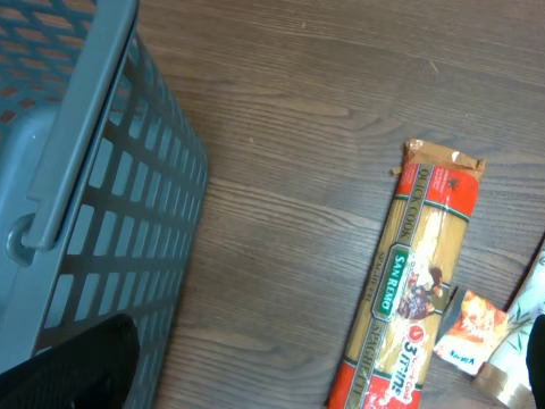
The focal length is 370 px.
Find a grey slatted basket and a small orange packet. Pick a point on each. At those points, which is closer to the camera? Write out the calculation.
Grey slatted basket: pixel (84, 160), depth: about 16.2 cm
Small orange packet: pixel (474, 328), depth: about 37.0 cm
Compare the depths: 16.2 < 37.0
Closer: grey slatted basket
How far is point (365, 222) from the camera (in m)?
0.420
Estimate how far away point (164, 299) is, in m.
0.336
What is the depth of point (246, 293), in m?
0.407
